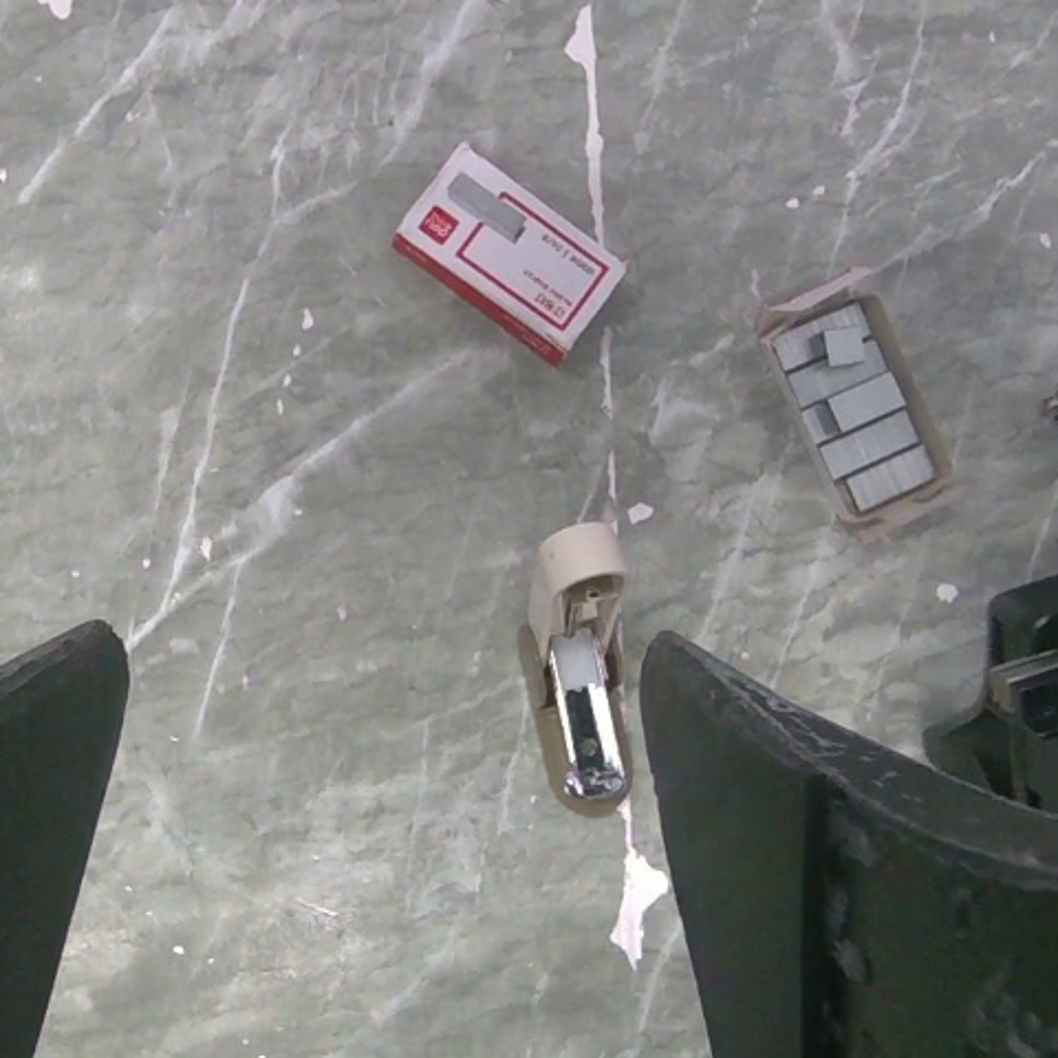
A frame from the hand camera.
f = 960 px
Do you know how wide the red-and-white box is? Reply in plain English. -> 0.040 m
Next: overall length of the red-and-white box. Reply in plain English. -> Approximately 0.068 m.
